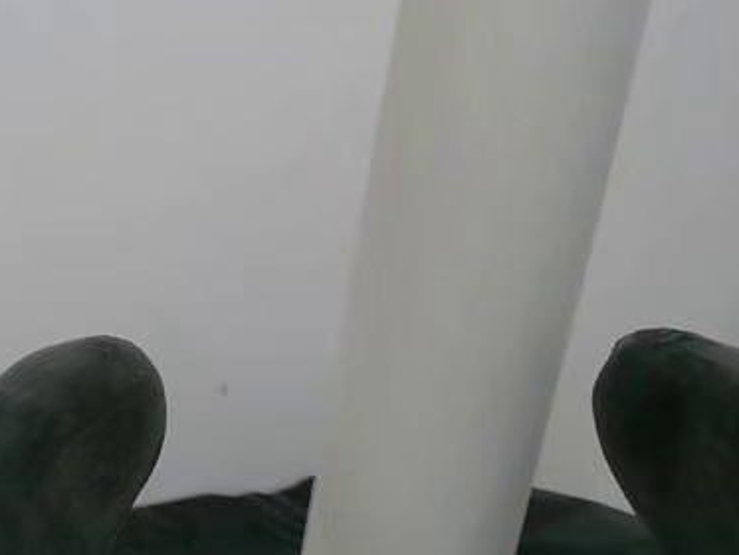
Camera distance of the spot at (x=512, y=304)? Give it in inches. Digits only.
4.0
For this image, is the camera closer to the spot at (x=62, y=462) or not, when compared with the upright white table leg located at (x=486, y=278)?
Yep.
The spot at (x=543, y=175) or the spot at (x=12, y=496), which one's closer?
spot at (x=12, y=496)
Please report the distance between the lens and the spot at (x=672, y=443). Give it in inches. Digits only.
3.3
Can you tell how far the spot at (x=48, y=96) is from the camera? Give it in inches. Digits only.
19.7
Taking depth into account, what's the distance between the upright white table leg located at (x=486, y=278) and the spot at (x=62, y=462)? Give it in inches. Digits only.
2.1
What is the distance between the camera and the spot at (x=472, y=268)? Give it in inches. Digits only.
3.9
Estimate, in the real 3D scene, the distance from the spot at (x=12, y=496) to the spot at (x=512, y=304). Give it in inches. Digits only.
2.4
